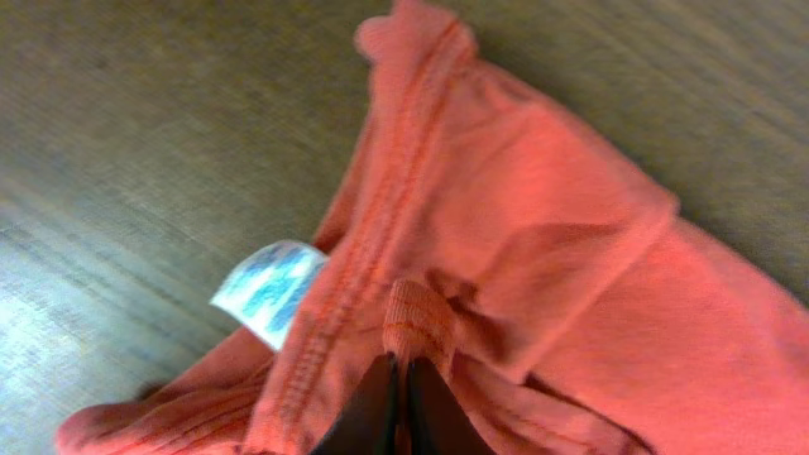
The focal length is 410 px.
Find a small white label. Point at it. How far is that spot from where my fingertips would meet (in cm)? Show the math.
Where the fingertips would meet: pixel (400, 377), depth ≈ 9.5 cm
Small white label: pixel (259, 295), depth ≈ 12.3 cm
Ahead = object depth - fingertip depth = 12.3 - 9.5 = 2.8 cm
Right of the fingertips ≈ -4.2 cm
Down from the fingertips ≈ -1.4 cm
Total distance = sqrt(ahead^2 + right^2 + down^2) = sqrt(2.8^2 + (-4.2)^2 + (-1.4)^2) = 5.2 cm
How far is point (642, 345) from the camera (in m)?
0.104
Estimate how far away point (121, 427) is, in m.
0.109
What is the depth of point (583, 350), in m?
0.108
